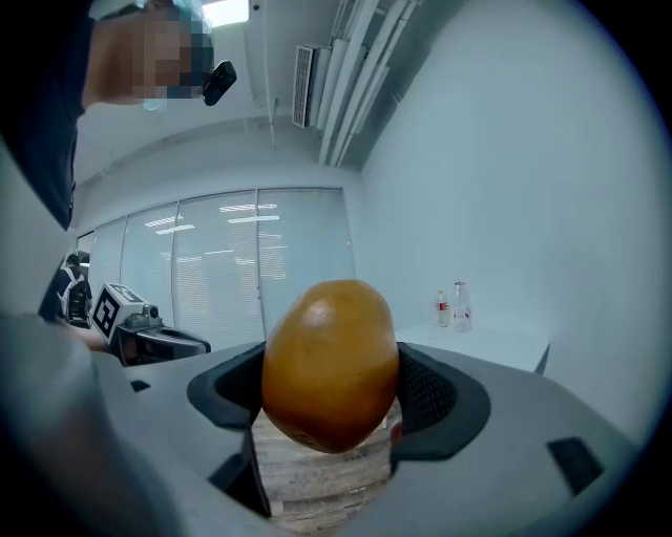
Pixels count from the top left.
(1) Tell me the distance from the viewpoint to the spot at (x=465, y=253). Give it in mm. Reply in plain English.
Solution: Looking through the camera, the spot at (x=465, y=253) is about 785 mm away.
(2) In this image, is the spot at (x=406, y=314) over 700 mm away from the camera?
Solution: yep
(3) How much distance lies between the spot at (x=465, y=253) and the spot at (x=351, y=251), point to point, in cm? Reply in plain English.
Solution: As the crow flies, the spot at (x=465, y=253) to the spot at (x=351, y=251) is 129.9 cm.
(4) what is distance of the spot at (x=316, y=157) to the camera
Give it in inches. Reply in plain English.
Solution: The distance from the camera to the spot at (x=316, y=157) is 80.1 in.
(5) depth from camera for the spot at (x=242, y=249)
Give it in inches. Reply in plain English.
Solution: In camera coordinates, the spot at (x=242, y=249) has a depth of 66.0 in.
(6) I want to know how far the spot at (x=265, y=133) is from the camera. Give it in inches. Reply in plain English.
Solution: The distance between the lens and the spot at (x=265, y=133) is 76.0 in.
